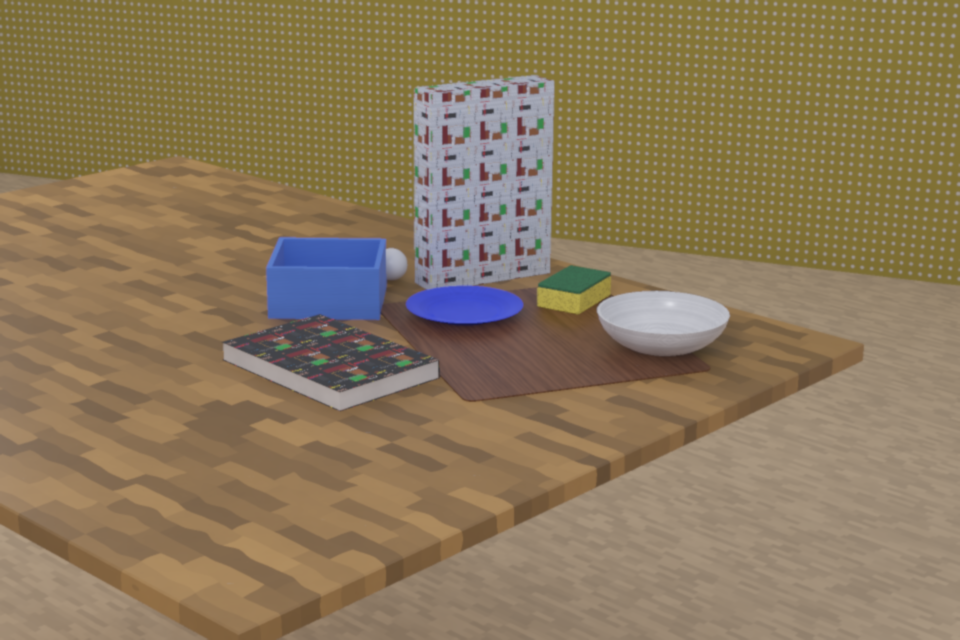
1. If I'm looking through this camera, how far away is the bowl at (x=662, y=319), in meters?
That's 2.47 m.
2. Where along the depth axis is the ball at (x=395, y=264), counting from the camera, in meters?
The camera is 2.66 m from the ball at (x=395, y=264).
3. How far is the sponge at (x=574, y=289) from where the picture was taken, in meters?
Roughly 2.53 m.
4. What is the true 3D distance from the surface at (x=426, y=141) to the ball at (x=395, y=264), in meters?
Estimated: 0.21 m.
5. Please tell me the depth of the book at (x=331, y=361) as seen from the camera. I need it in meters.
The book at (x=331, y=361) sits about 2.27 m away.
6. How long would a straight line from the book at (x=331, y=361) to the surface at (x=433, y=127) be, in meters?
Just about 0.45 m.
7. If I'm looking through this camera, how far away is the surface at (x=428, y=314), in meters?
It's about 2.50 m away.
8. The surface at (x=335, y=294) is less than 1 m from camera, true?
no
